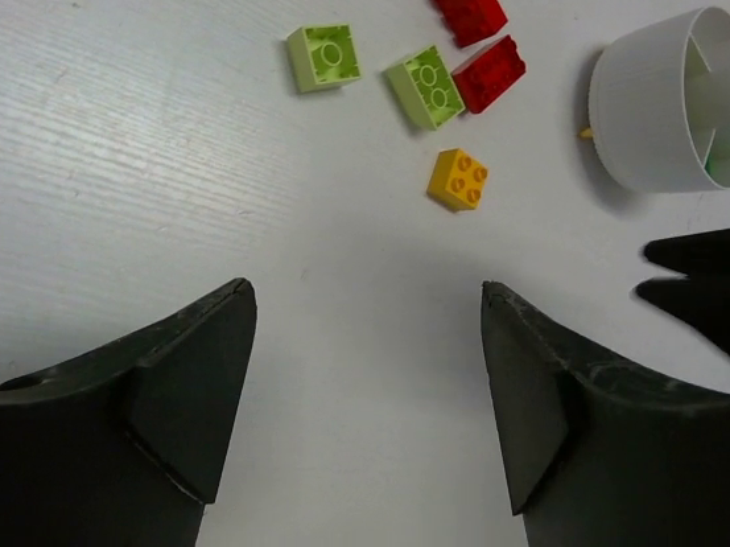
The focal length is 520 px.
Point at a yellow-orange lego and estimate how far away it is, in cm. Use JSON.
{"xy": [457, 180], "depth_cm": 34.2}
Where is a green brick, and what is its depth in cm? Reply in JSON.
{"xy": [423, 81], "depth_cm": 32.7}
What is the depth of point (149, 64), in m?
0.253
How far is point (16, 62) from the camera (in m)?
0.221
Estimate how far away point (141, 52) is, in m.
0.250
